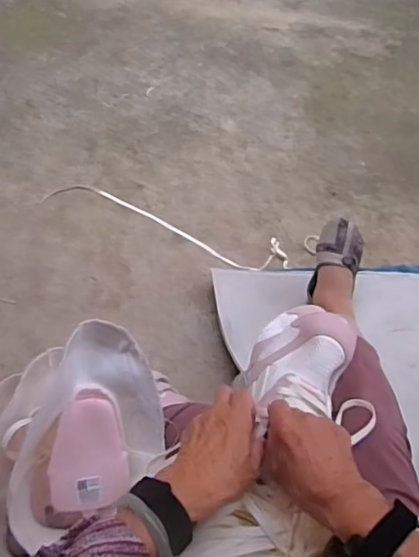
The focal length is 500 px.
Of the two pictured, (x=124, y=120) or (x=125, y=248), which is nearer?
(x=125, y=248)

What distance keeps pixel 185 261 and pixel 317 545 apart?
0.676 meters

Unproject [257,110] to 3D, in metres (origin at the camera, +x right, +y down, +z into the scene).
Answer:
(0.135, -0.473, 1.384)

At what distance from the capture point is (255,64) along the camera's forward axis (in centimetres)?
148.0

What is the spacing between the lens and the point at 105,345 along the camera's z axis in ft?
1.746

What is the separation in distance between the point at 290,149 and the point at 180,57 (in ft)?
1.593

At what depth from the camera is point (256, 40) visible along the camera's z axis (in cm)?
154.0

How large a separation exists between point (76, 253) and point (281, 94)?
76.0 cm

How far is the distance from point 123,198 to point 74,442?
75.3cm

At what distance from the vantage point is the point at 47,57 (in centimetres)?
145.3

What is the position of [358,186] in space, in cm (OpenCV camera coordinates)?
(36.7, -23.0, 125.0)

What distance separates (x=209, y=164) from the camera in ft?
4.140

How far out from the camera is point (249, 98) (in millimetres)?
1401

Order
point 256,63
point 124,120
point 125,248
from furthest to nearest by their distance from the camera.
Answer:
point 256,63 → point 124,120 → point 125,248

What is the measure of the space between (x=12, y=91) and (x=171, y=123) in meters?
0.469

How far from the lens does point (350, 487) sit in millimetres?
462

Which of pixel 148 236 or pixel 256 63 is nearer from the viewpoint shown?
pixel 148 236

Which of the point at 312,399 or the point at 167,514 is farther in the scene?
the point at 312,399

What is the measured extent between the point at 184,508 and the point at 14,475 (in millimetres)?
167

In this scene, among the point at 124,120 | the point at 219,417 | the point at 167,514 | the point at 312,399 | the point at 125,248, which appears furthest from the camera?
the point at 124,120

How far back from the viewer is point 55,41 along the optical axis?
1496 mm

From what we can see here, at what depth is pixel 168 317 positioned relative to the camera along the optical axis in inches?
40.65

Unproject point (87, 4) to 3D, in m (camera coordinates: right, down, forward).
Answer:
(-0.412, -0.930, 1.606)
